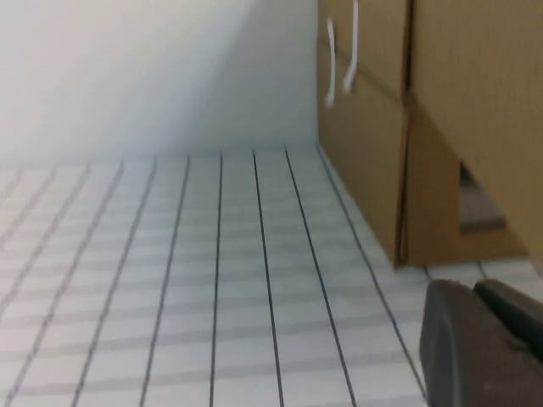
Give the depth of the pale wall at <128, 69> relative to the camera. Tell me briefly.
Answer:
Estimated at 27.1in.
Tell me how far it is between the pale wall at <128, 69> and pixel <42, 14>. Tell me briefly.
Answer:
approx 4.6in
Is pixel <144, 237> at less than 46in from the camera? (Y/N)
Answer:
Y
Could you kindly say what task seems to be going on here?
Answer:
No particular task can be made out from this single view.
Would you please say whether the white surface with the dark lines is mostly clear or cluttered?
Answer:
It is mostly clear.
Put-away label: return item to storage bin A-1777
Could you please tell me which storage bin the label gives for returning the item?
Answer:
Bin A-1777
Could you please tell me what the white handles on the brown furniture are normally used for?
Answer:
They are normally gripped to pull something open or push it shut.
